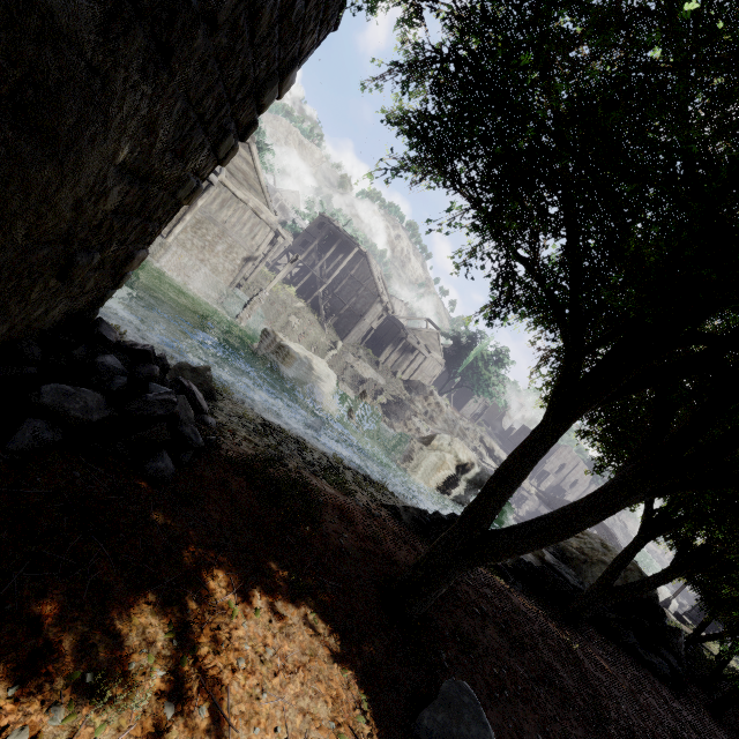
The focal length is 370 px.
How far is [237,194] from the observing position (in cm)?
2528

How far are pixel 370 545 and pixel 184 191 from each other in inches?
236

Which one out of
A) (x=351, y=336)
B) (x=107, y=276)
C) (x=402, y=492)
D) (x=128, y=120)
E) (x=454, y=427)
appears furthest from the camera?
(x=454, y=427)

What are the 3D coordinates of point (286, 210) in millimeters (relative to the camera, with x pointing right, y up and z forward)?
(-17596, 33838, 78750)

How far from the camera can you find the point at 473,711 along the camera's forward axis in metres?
3.80

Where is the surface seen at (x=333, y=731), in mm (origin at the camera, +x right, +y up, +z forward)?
(-294, -2926, 2986)

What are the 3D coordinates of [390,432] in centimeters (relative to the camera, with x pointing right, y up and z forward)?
(173, -509, 2991)

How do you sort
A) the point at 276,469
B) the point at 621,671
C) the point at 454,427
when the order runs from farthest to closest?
the point at 454,427 → the point at 621,671 → the point at 276,469

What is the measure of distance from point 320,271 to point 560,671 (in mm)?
41132

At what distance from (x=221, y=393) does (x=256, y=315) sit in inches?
686

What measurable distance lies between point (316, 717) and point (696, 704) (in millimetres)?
17544

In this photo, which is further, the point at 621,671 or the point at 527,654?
the point at 621,671

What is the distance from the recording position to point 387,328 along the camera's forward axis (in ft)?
168

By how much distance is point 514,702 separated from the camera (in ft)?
17.0

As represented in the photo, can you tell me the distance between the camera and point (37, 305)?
371 centimetres

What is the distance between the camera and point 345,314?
1625 inches

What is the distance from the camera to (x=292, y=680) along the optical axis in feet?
10.3

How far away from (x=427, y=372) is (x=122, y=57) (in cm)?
5148

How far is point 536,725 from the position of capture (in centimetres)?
513

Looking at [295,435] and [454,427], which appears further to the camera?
[454,427]

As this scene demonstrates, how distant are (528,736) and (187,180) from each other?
8400mm

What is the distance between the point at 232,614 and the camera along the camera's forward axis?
10.6 feet

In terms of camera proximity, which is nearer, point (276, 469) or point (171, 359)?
point (276, 469)
